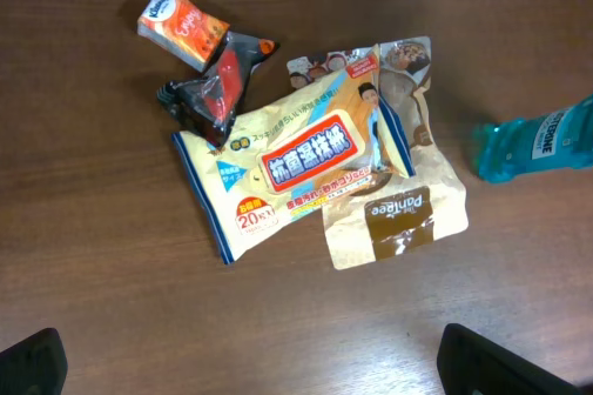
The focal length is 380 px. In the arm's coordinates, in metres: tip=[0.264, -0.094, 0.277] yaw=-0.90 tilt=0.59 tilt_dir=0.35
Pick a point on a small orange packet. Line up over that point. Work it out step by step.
Small orange packet: at (187, 31)
Where the gripper would land: (193, 274)
Offset right in the picture ≈ -0.012 m
Offset up in the picture ≈ 0.229 m
Picture right, in the arm's axes = (cos(yaw), sin(yaw)) = (cos(-0.90), sin(-0.90)) = (0.622, -0.783)
Picture up, in the arm's axes = (-sin(yaw), cos(yaw)) = (0.783, 0.622)
Move = offset right × picture right + offset up × picture up = -0.012 × (0.622, -0.783) + 0.229 × (0.783, 0.622) = (0.172, 0.152) m
Goal = tip + move = (0.264, -0.094) + (0.172, 0.152) = (0.436, 0.058) m
Length of the move = √(0.172² + 0.152²) = 0.230 m
Lined up to begin with (within 0.02 m)? 0.230 ≥ 0.02, so no
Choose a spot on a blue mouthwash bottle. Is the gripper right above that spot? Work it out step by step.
Blue mouthwash bottle: at (575, 136)
Where the gripper would land: (193, 274)
Offset right in the picture ≈ 0.335 m
Offset up in the picture ≈ 0.128 m
Picture right, in the arm's axes = (cos(yaw), sin(yaw)) = (cos(-0.90), sin(-0.90)) = (0.622, -0.783)
Picture up, in the arm's axes = (-sin(yaw), cos(yaw)) = (0.783, 0.622)
Move = offset right × picture right + offset up × picture up = 0.335 × (0.622, -0.783) + 0.128 × (0.783, 0.622) = (0.309, -0.183) m
Goal = tip + move = (0.264, -0.094) + (0.309, -0.183) = (0.573, -0.277) m
Length of the move = √(0.309² + (-0.183)²) = 0.359 m
Lined up (within 0.02 m)? 0.359 ≥ 0.02, so no
